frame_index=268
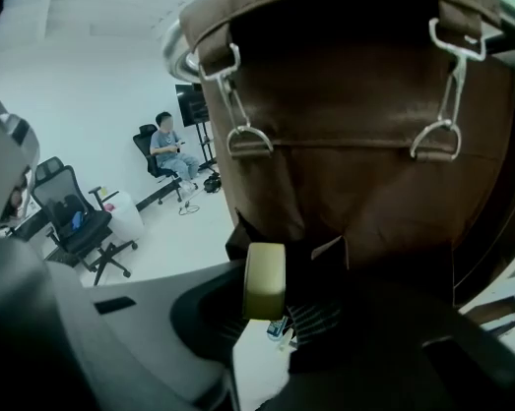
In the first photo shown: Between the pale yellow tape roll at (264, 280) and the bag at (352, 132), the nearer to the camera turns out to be the bag.
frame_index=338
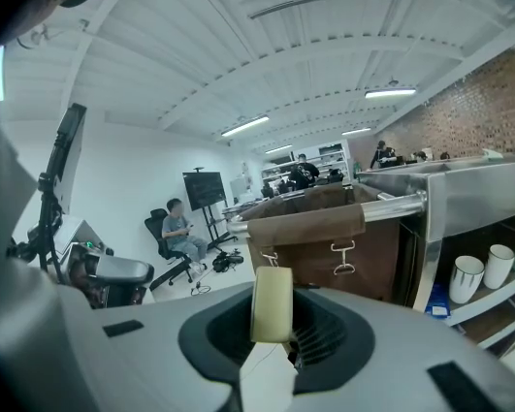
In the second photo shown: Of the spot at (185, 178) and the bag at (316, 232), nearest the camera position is the bag at (316, 232).
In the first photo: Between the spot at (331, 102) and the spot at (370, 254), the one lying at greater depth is the spot at (370, 254).
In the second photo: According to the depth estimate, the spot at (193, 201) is 124.9 inches from the camera.
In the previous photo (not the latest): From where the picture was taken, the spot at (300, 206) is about 4.7 inches away.
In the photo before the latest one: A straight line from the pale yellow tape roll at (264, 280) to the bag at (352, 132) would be 3.8 inches long.
